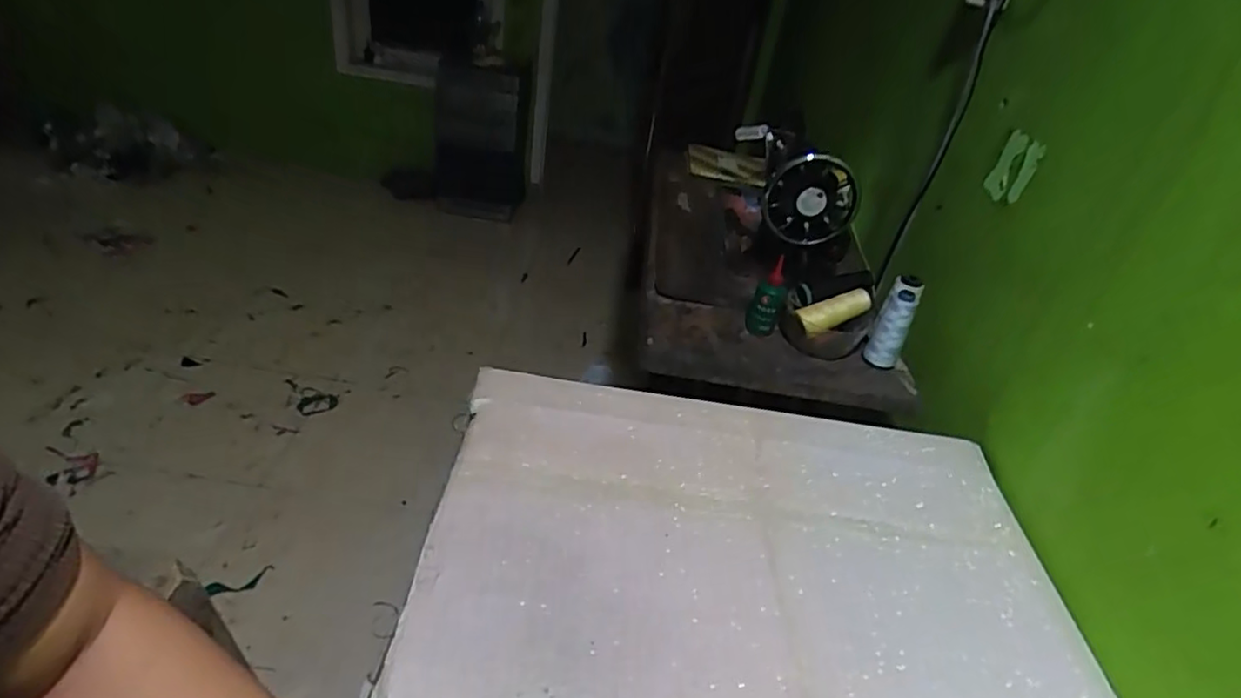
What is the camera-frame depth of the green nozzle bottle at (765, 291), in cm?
93.8
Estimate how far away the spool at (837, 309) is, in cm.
93.7
